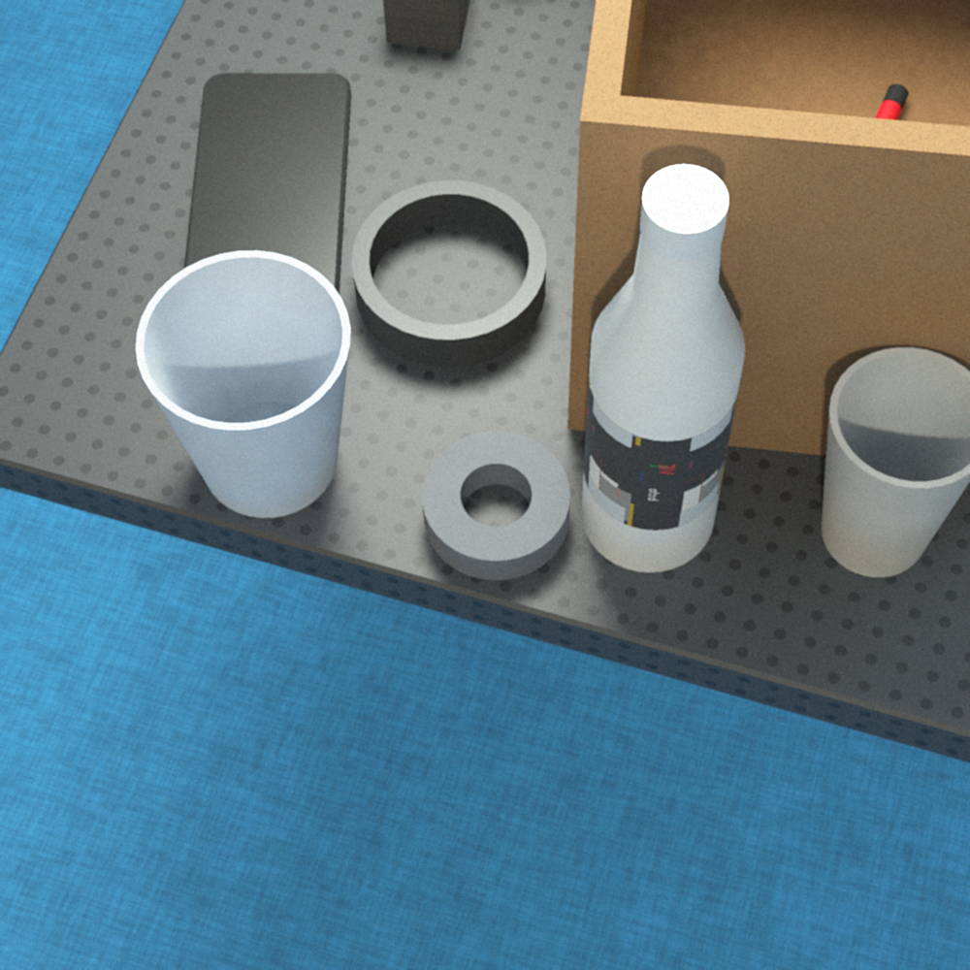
**1.5 m — is the cup at (x=248, y=371) closer than that to the camera? (Y/N)**
Y

**Which is at a greater distance from the camera, the spot at pixel (x=88, y=156) or the spot at pixel (x=638, y=28)?**
spot at pixel (x=88, y=156)

**Find the depth of the spot at pixel (x=208, y=411). Report lengths in m. Leave out the unit.**
0.895

**In terms of distance from the camera, does the spot at pixel (x=762, y=404) exceed the spot at pixel (x=40, y=554)? (Y/N)**
N

**From this vantage point, how far off is the spot at pixel (x=834, y=436) in m? Leave out the unit.**
0.791

**From the camera, how far is the spot at pixel (x=408, y=965) in m? Leave out the unit.**
1.606

**Based on this photo, what's the distance between the spot at pixel (x=408, y=965) and the cup at (x=248, y=371) in m? Leave out the unit.**
0.840

